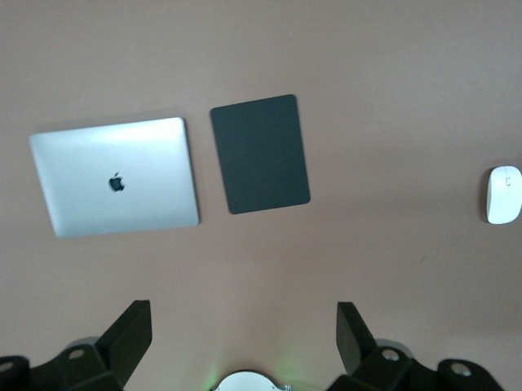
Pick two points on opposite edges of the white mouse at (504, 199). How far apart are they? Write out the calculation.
Actual size: about 11.0 cm
Endpoints: (504, 166), (504, 222)
Size in the image = 222 - 166 = 56 px
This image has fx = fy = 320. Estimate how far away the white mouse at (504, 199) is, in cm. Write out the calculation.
Distance = focal length * actual size / size in the image = 320 * 11.0 / 56 = 62.9 cm
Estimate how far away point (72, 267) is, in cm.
67.2
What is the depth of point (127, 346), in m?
0.125
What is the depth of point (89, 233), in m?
0.648
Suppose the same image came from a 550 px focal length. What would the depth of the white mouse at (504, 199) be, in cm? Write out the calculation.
Distance = focal length * actual size / size in the image = 550 * 11.0 / 56 = 108.0 cm
